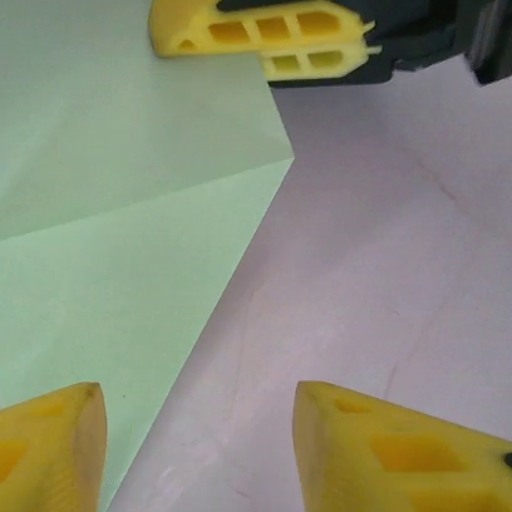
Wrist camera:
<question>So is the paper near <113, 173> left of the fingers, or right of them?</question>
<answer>Left</answer>
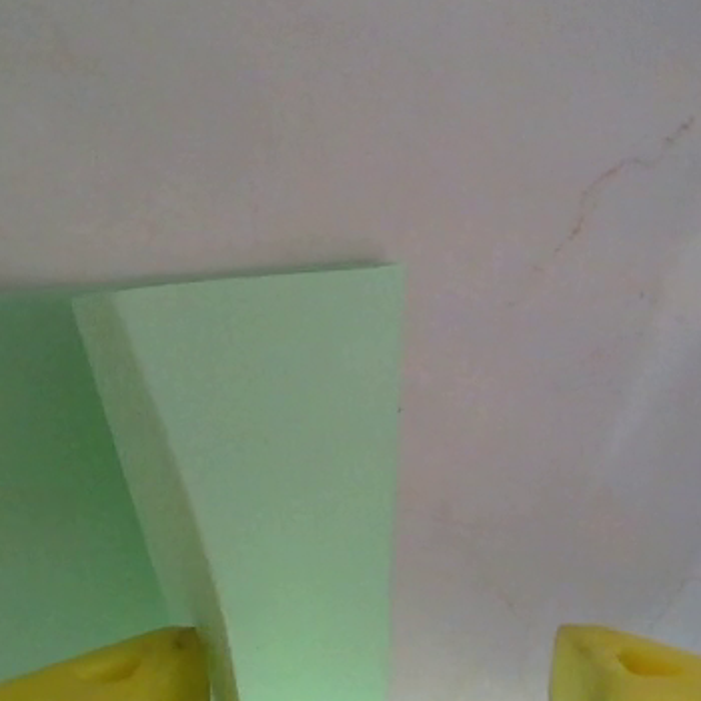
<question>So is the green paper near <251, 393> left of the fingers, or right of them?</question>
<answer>Left</answer>
